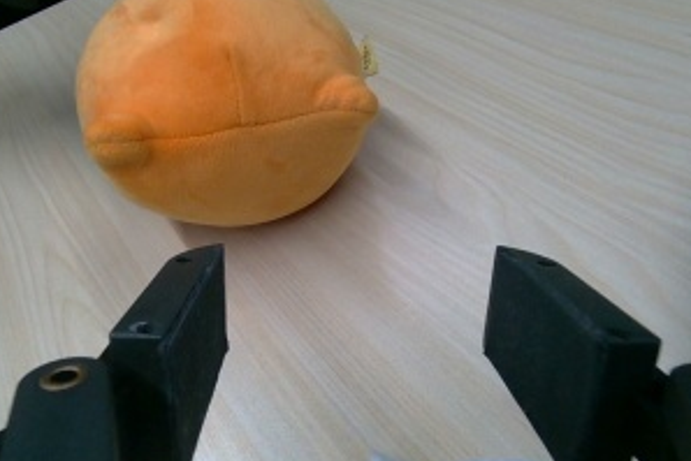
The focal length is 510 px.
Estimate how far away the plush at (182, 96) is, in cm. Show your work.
True span ≈ 11.6 cm
Edge pixels: (77, 96), (374, 96)
Span in pixels = 374 - 77 = 297 px
Distance from the camera = focal length * true span / span in pixels = 510 * 11.6 / 297 = 19.9 cm
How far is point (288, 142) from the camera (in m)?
0.192
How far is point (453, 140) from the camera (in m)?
0.264
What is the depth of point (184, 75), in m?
0.181
